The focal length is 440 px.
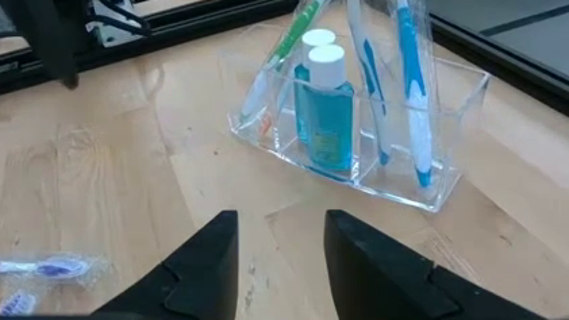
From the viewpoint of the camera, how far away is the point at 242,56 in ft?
1.591

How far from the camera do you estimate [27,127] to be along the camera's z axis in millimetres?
409

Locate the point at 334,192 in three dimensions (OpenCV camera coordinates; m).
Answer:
(0.034, 0.023, 0.317)

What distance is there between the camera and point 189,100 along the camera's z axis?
42.3 cm

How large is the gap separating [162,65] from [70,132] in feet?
0.446

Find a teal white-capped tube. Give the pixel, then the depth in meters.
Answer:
[323,110], 0.293 meters

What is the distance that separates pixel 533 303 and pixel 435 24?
315 mm

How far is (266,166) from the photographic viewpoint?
1.125 feet

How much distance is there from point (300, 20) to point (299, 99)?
56 mm

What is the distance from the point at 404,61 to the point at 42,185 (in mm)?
297

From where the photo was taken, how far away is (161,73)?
18.55 inches

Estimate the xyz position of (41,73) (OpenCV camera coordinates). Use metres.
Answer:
(-0.279, -0.099, 0.471)

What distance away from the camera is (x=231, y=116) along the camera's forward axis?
0.397 metres

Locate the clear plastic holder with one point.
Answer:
[360,110]

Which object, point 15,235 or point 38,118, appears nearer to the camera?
point 15,235

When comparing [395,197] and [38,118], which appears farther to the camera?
[38,118]

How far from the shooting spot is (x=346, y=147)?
312 mm

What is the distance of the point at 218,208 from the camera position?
312 mm

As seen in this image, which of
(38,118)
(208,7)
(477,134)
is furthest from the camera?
(208,7)
